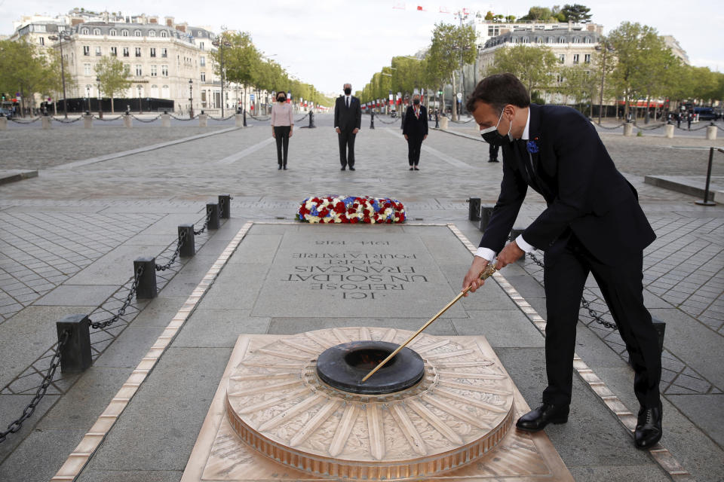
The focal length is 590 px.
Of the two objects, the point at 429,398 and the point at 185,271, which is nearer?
the point at 429,398

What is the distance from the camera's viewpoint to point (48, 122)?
1374 inches

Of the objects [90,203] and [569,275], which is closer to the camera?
[569,275]

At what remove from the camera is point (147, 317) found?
4.76 m

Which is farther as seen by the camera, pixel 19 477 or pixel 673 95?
pixel 673 95

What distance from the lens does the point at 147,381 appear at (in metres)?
3.61

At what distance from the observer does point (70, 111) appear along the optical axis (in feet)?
244

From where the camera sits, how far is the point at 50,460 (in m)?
2.82

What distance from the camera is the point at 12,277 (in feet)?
19.1

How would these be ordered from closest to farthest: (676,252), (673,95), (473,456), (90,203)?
1. (473,456)
2. (676,252)
3. (90,203)
4. (673,95)

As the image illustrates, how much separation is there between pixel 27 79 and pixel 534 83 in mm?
49293

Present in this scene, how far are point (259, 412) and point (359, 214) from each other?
5530 mm

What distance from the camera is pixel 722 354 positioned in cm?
420

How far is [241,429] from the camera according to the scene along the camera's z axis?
2842 mm

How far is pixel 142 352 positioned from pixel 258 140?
2424 centimetres

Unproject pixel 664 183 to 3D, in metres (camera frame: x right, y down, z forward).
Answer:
(6.62, -1.26, 12.89)

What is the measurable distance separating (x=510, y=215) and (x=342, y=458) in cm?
153

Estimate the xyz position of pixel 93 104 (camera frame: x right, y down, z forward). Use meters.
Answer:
(-35.98, -18.32, 78.88)

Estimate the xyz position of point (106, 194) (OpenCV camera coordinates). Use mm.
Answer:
(-4796, -871, 11070)

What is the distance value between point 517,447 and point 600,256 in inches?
39.3

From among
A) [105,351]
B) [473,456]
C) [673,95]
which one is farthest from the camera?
[673,95]

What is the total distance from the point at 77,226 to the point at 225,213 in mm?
2026

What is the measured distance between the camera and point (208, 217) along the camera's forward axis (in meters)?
8.02
